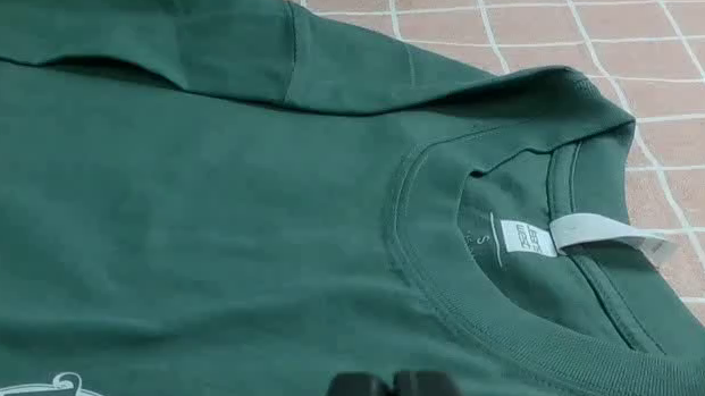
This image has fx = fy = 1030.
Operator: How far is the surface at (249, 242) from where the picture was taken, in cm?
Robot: around 37.8 cm
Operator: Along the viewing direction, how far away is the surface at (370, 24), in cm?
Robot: around 53.2 cm
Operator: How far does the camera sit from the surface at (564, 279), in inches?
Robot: around 14.3 in
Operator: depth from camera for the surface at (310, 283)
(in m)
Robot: around 0.359 m
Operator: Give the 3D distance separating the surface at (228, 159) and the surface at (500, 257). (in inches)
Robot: around 4.8 in
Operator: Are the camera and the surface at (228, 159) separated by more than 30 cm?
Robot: yes
